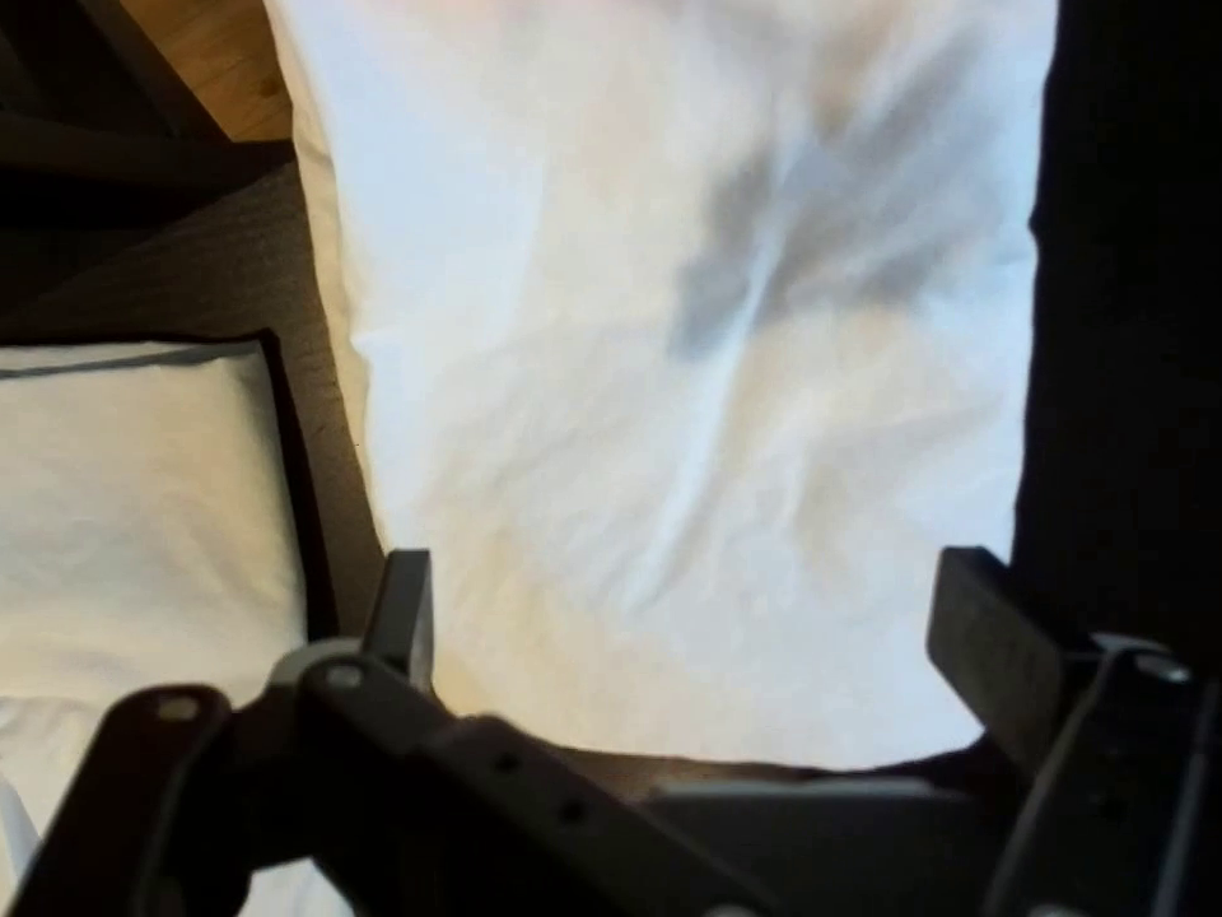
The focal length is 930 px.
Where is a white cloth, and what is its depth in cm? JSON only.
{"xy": [667, 201], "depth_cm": 22.7}
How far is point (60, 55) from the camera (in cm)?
58.8
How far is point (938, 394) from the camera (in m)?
0.236
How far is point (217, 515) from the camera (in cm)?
32.7
